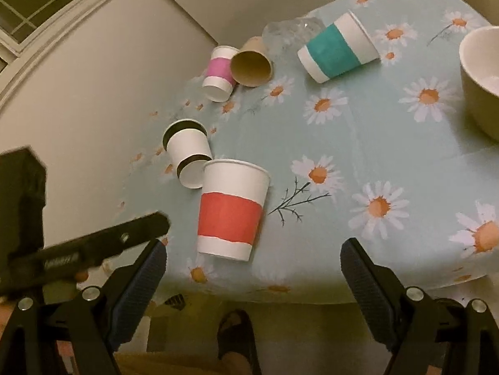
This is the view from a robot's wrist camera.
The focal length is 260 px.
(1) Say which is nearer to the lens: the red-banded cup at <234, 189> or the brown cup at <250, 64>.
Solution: the red-banded cup
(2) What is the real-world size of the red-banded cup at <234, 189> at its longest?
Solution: roughly 9.2 cm
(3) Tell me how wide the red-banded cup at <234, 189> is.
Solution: roughly 6.2 cm
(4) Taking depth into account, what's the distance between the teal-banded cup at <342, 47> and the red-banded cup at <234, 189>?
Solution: roughly 20.3 cm
